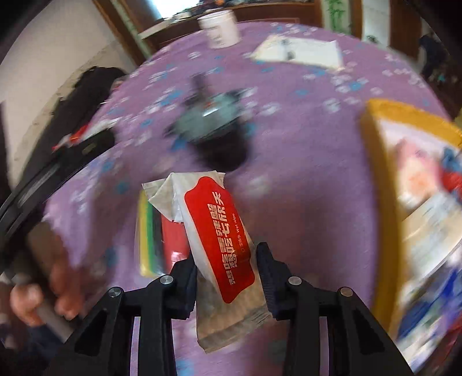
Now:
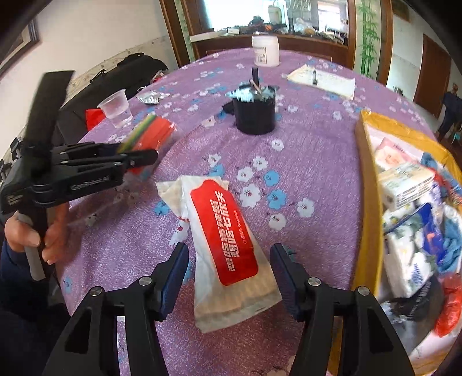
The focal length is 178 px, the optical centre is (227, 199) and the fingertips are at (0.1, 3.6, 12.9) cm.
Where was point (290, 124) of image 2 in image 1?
[272, 138]
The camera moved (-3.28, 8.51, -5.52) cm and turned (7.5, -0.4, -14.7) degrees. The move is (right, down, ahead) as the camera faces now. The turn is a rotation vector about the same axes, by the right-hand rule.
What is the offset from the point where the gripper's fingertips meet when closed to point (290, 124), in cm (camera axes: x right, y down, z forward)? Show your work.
Same point in image 1: (272, 138)
Lens distortion: too large to triangulate
Depth: about 23.6 cm
Right of the camera: about 9.2 cm
Down from the camera: about -11.2 cm
From the fingertips = (right, down, depth) - fingertips = (9.2, -11.2, 23.6) - (0.1, 3.6, 12.9) = (9.1, -14.8, 10.7) cm
Is that point where the fingertips would close? no
